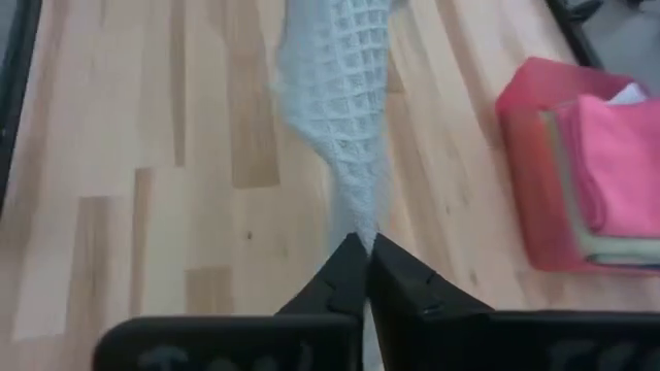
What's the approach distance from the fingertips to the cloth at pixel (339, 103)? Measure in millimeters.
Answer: About 18 millimeters.
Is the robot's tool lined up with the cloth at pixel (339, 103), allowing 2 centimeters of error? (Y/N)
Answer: N.
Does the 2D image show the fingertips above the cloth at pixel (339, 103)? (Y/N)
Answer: N.
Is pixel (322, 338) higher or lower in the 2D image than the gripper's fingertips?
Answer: Lower.
